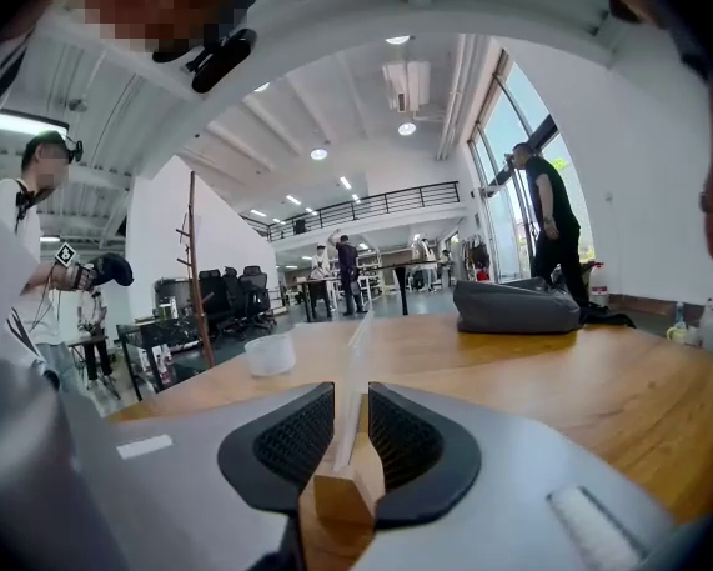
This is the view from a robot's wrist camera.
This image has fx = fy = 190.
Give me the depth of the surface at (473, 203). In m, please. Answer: 4.415m
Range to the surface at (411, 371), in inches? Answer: 11.6in
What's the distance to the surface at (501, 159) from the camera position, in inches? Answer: 122.3in
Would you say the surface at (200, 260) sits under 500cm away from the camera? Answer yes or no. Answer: yes
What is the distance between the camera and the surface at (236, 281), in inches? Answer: 109.5in
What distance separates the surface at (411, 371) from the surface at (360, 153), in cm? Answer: 629.8cm
